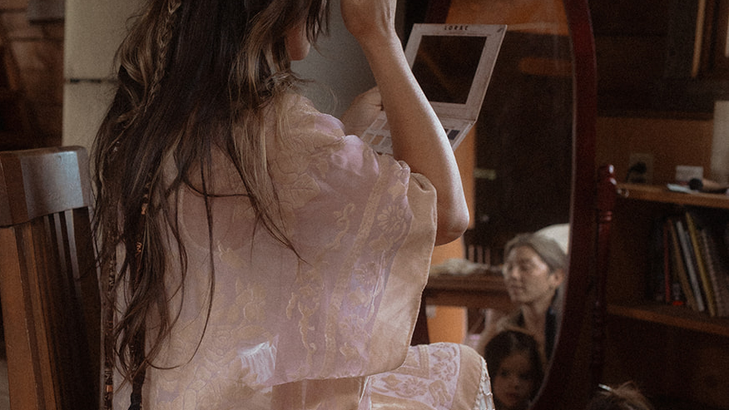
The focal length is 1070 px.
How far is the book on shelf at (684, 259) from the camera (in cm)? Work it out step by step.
Edge pixels: (673, 219), (693, 309)
Physical size ≈ 23.2 cm
Size in pixels = √((693 − 673)² + (309 − 219)²) = 92 px
Depth = focal length × physical size ÷ size in pixels = 1070 × 23.2 ÷ 92 = 269.8 cm
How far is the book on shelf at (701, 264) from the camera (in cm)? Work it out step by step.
Edge pixels: (687, 212), (714, 315)
Physical size ≈ 26.2 cm
Size in pixels = √((714 − 687)² + (315 − 212)²) = 106 px
Depth = focal length × physical size ÷ size in pixels = 1070 × 26.2 ÷ 106 = 264.5 cm
